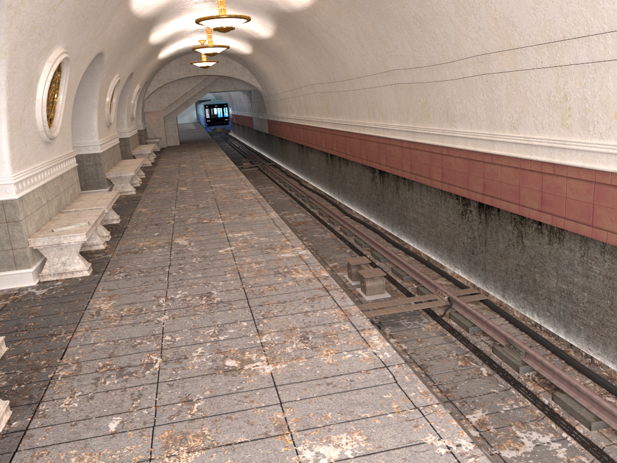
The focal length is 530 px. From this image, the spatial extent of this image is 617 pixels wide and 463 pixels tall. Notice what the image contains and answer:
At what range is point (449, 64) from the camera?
726cm

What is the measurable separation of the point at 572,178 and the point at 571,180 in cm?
3

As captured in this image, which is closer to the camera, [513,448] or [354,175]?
[513,448]

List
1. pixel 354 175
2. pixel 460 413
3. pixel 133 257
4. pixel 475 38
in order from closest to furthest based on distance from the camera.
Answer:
1. pixel 460 413
2. pixel 475 38
3. pixel 133 257
4. pixel 354 175

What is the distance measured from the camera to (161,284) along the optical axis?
5.66 m

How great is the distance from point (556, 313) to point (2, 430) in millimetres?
5458

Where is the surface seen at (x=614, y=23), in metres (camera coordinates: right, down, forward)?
(2.52, -1.71, 4.40)

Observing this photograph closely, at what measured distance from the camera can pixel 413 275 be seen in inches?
321

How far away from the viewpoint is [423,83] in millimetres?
8227

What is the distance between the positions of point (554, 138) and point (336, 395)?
3.82m

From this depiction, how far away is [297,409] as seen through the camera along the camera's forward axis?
321 cm

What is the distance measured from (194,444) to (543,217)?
4585mm

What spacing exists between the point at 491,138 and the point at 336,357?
413cm

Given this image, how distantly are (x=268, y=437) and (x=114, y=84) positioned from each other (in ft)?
36.8

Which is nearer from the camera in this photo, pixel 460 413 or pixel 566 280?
pixel 460 413

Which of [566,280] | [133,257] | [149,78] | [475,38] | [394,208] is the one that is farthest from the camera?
[149,78]

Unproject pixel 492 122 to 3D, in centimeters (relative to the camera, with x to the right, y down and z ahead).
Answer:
(229, -136, 665)

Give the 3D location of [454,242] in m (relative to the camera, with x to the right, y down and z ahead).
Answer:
(2.26, 0.16, 8.28)

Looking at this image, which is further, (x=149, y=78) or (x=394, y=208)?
(x=149, y=78)

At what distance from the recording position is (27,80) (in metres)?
5.97

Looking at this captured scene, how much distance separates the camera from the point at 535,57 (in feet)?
18.1

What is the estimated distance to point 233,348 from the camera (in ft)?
13.3

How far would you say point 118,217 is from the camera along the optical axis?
888 cm
